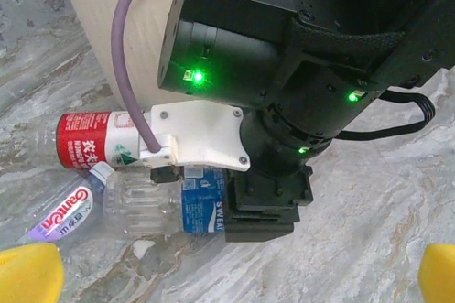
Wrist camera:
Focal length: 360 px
gap fingertips the blue label at <203, 189>: 245 mm
the red label at <81, 131> depth along approach from the jaw tips: 270 mm
end effector lateral offset to the red label at <81, 131>: Left by 168 mm
